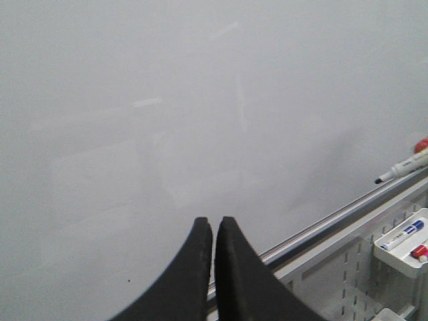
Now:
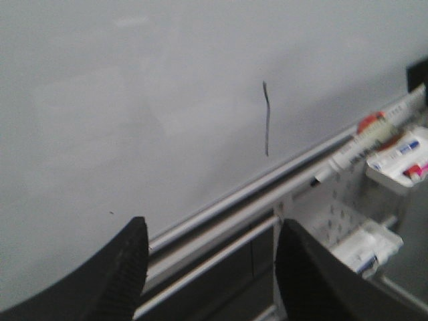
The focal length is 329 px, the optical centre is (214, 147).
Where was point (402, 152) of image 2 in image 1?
[407, 232]
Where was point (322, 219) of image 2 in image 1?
[334, 305]
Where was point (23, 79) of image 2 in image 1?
[59, 154]
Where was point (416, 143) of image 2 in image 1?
[421, 223]
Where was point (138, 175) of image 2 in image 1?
[149, 245]
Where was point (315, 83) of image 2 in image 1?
[313, 162]
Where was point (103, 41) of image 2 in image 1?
[128, 123]
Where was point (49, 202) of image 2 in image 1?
[65, 269]
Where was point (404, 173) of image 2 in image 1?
[411, 254]
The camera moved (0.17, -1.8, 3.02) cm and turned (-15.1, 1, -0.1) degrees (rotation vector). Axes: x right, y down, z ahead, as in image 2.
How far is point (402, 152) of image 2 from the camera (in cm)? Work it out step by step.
In image 1: (407, 232)
Lens distortion: small
With the camera's turn undone = (407, 232) rotated by (15.1, -1, 0.1) degrees = (393, 143)
Disparity in x = 393 - 402 = -9 px, too small to triangulate
Depth ≈ 65.8 cm
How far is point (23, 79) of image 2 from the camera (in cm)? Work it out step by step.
In image 1: (59, 154)
Lens distortion: small
With the camera's turn undone = (59, 154) rotated by (15.1, -1, 0.1) degrees = (47, 65)
Disparity in x = 47 - 23 = 24 px
Pixels from centre = 47 - 214 = -167 px
Depth = (focal length · move right - pixels from centre · move ahead) / disparity = (329 · 0.17 - (-167) · 3.02) / 24 = (55.93 - (-504.34)) / 24 = 560.27 / 24 = 23.3 cm
